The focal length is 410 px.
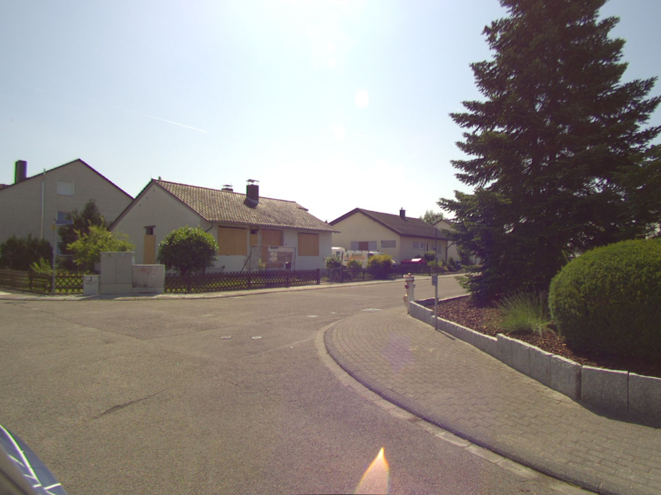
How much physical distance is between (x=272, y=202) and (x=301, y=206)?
3160 mm

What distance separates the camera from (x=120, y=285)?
1620 cm

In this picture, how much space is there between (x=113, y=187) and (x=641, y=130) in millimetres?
42723

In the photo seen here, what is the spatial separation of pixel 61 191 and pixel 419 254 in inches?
1372

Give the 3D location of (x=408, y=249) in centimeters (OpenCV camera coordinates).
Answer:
(813, 22, 4240)

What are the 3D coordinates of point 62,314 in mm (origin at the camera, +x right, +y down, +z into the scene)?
(-6764, 1647, 10667)

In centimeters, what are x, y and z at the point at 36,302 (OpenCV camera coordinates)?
(-978, 178, 1411)

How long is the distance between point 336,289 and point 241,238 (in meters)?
8.27

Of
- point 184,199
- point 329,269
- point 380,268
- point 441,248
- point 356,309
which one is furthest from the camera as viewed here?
point 441,248

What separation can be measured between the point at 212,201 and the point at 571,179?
2161 centimetres

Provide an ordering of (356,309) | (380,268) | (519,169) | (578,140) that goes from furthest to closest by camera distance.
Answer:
1. (380,268)
2. (356,309)
3. (519,169)
4. (578,140)

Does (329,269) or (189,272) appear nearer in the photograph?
(189,272)

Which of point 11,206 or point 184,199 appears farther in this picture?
point 11,206

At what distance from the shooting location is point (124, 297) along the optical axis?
50.4 feet

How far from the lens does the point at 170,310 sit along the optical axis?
11.8m

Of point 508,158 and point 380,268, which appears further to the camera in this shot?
point 380,268

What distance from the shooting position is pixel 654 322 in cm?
456

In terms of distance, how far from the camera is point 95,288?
16100mm

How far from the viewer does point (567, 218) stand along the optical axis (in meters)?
10.9

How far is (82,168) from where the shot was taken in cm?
3900

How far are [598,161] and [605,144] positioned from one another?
5.41 ft

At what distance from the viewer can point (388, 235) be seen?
41631 mm

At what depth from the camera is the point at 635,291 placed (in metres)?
4.77
